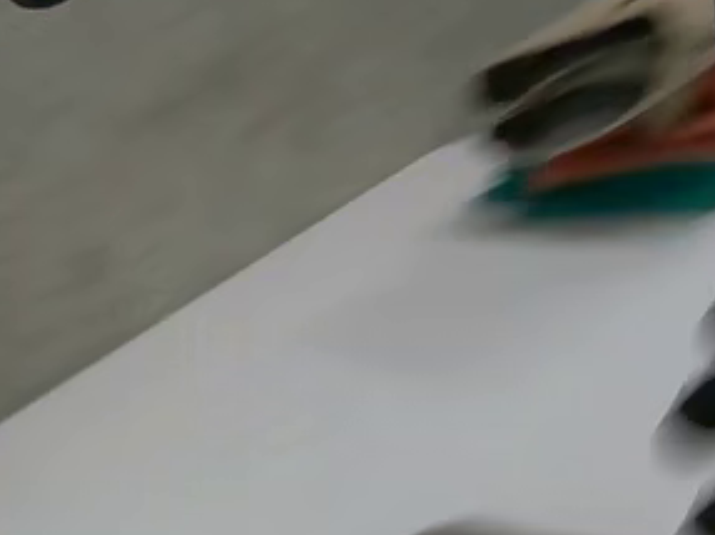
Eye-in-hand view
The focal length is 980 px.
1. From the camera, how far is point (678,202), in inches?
roughly 25.9 inches
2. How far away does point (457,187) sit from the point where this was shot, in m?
roughly 0.876 metres
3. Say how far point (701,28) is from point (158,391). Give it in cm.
roughly 41.2 centimetres
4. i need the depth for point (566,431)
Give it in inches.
roughly 18.2 inches
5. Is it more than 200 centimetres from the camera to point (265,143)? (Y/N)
N
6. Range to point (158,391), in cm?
roughly 67.0 centimetres
